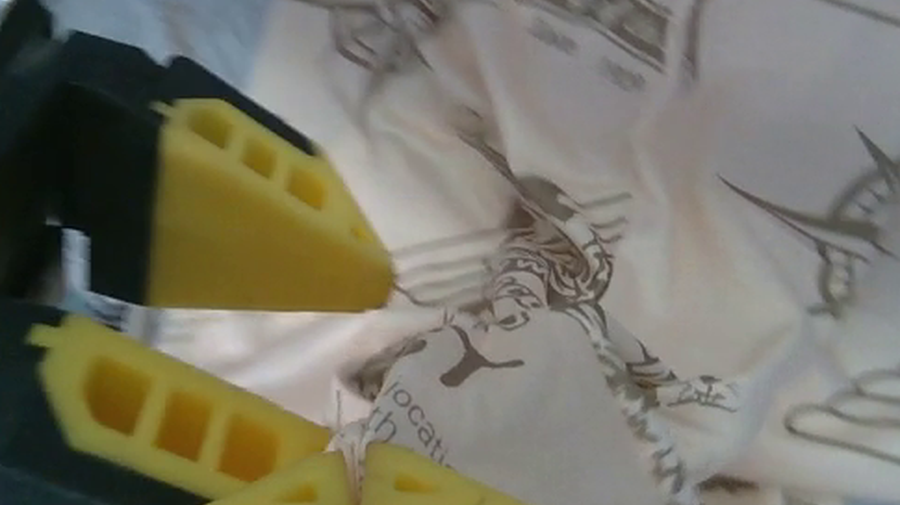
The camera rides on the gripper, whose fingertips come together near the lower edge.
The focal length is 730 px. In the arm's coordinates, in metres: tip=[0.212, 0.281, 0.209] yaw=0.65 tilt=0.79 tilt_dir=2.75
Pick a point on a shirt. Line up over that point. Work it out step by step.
Shirt: pixel (678, 47)
Spot straight below the gripper: (585, 414)
Gap right in the image ≈ 0.042 m
Gap up in the image ≈ 0.124 m
Image right, in the arm's axes = (cos(yaw), sin(yaw)) = (cos(0.65), sin(0.65)) = (0.796, 0.605)
Image up, in the arm's axes = (-sin(yaw), cos(yaw)) = (-0.605, 0.796)
Move = gap right × image right + gap up × image up = 0.042 × (0.796, 0.605) + 0.124 × (-0.605, 0.796) = (-0.042, 0.124) m
New position = tip + move = (0.212, 0.281) + (-0.042, 0.124) = (0.170, 0.405) m
Length of the move = √((-0.042)² + 0.124²) = 0.131 m
Lined up before moving (within 0.02 m)? 0.131 ≥ 0.02, so no
